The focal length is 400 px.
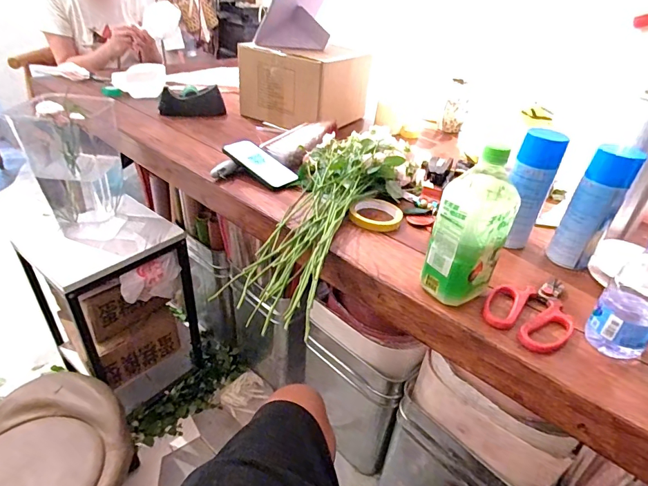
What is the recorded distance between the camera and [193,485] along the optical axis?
554mm

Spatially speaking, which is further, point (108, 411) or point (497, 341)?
point (108, 411)

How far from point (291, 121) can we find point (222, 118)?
0.225 meters

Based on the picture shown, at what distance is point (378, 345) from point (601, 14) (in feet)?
4.048

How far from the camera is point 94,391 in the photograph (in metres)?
0.944

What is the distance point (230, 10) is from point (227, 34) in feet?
0.416

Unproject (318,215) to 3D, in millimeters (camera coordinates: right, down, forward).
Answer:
(-9, -48, 681)

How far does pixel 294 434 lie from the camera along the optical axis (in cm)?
70.4

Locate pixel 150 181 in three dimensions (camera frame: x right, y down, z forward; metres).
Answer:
(-0.549, -0.194, 1.269)

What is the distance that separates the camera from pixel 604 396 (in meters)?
0.459

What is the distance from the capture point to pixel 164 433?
3.744 feet

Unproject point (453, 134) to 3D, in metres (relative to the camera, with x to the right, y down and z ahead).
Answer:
(0.391, -0.327, 1.208)

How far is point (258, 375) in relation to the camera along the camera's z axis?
4.232ft

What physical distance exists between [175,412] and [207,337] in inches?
11.76

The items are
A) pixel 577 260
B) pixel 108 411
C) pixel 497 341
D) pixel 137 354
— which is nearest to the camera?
pixel 497 341

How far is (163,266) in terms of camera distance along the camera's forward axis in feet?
3.302

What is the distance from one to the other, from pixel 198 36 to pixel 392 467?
2.250 m

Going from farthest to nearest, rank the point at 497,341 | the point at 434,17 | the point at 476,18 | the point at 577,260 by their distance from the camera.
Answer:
the point at 434,17, the point at 476,18, the point at 577,260, the point at 497,341

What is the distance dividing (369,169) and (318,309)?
35.2 centimetres

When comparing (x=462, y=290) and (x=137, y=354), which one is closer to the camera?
(x=462, y=290)

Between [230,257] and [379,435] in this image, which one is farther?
[230,257]

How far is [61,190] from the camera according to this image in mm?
931

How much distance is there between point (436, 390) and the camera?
76.3 cm
